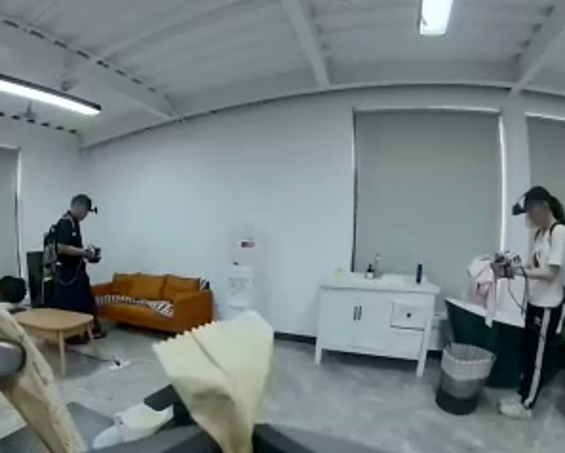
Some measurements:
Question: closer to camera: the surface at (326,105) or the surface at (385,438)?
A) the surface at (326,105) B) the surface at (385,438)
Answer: B)

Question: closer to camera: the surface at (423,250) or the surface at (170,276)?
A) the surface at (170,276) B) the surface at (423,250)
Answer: B)

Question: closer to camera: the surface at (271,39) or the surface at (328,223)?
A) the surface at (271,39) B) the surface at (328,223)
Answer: A)

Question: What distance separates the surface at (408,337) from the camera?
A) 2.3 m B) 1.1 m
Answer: A)

